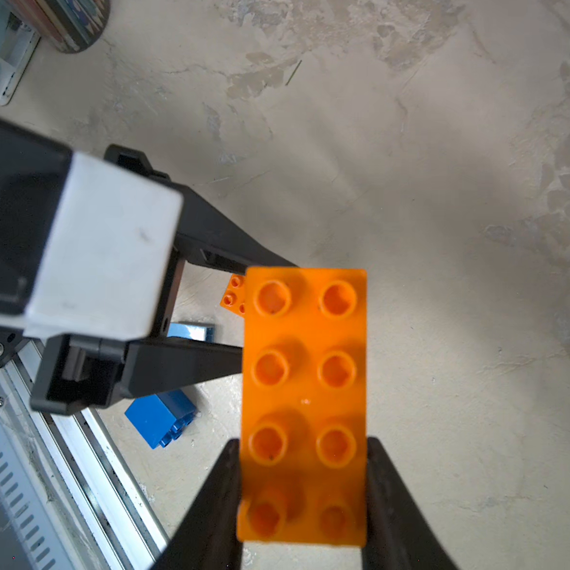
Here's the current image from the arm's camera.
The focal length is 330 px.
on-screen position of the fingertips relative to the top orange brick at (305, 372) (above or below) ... below
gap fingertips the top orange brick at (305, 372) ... 0.03 meters
